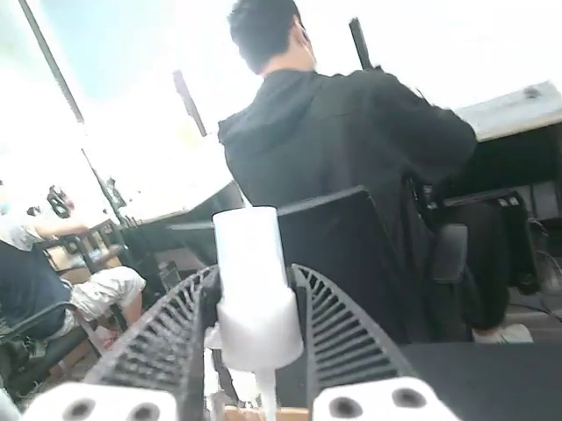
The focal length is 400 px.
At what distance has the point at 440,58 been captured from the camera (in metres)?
1.512

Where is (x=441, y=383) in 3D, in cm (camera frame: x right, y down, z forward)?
(17.9, 19.0, 42.8)

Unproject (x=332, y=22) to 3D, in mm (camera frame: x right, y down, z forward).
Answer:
(235, -754, 1620)

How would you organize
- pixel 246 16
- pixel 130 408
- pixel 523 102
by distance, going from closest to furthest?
pixel 130 408, pixel 246 16, pixel 523 102

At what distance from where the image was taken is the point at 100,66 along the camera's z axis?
7.698 ft

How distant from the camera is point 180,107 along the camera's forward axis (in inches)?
86.79

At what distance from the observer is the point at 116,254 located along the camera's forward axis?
2139 millimetres

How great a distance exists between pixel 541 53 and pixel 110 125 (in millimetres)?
2230

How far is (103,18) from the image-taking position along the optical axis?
2.223 meters

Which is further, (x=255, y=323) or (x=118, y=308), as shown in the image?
(x=118, y=308)

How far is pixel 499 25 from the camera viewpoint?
4.588ft

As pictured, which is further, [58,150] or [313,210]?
[58,150]

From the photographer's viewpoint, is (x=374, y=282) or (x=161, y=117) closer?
(x=374, y=282)

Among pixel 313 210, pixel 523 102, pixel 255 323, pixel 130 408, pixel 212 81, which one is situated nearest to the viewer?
pixel 130 408

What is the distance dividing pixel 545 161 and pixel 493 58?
417 millimetres

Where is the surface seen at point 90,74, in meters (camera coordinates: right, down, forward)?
(-1.105, -0.803, 2.395)

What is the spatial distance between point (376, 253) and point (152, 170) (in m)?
2.017

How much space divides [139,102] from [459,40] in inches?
66.96

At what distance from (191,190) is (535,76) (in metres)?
1.587

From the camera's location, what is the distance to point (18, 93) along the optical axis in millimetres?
2450

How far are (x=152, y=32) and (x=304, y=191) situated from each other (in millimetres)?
1704

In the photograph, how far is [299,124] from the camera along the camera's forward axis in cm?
84.4

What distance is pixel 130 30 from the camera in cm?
217.1
